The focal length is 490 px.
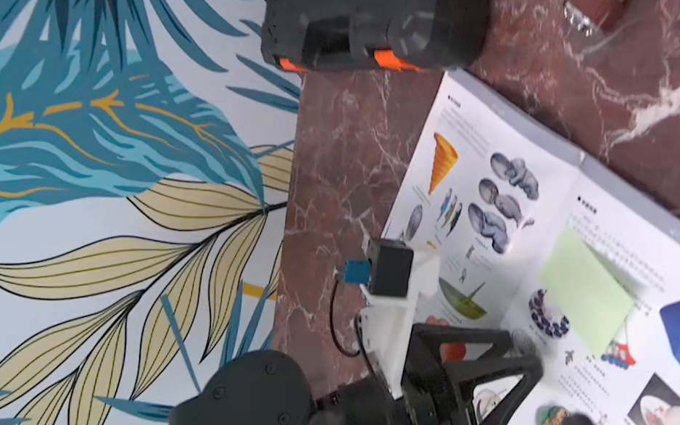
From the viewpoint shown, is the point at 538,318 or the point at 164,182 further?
the point at 164,182

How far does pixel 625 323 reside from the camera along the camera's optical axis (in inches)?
12.06

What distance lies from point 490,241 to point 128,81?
1.732 feet

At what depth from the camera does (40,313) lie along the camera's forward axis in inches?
27.67

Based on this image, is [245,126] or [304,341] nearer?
[304,341]

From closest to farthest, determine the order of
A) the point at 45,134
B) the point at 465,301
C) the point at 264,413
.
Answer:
1. the point at 264,413
2. the point at 465,301
3. the point at 45,134

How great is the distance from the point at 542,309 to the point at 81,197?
1.923 ft

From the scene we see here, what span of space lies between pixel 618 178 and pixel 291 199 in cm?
52.1

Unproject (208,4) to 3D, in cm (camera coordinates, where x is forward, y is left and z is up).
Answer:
(73.3, 18.1, 28.1)

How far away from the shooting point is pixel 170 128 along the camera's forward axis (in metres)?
0.737

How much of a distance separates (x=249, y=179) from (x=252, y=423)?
21.95 inches

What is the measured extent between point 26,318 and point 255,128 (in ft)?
1.147

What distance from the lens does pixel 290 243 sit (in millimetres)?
755

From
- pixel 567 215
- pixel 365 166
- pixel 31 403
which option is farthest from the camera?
pixel 31 403

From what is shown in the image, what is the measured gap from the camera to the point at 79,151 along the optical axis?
0.692 m

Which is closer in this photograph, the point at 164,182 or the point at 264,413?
the point at 264,413

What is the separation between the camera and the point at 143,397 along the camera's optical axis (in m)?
0.779

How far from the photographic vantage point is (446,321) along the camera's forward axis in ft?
1.518

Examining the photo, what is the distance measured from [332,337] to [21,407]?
380 mm

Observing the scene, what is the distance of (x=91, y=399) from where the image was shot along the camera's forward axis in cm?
74.8

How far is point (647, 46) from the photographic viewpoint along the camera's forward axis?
0.292 m

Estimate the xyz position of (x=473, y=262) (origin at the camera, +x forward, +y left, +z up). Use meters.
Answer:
(0.432, -0.122, -0.041)

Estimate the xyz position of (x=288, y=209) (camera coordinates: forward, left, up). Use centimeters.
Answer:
(76.5, 6.8, 0.8)
